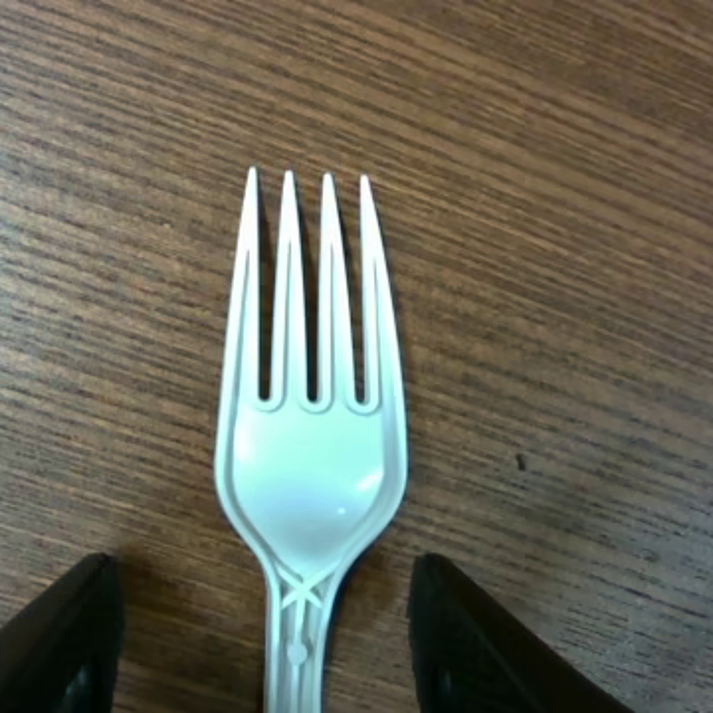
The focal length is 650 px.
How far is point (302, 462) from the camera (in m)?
0.10
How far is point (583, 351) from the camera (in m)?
0.11
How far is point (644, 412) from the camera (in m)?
0.11
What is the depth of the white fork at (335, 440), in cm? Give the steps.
True size ≈ 3.0 cm
Edges: (216, 440), (405, 440)
Size in the image = 405 - 216 = 189 px
Depth = focal length * true size / size in the image = 650 * 3.0 / 189 = 10.3 cm
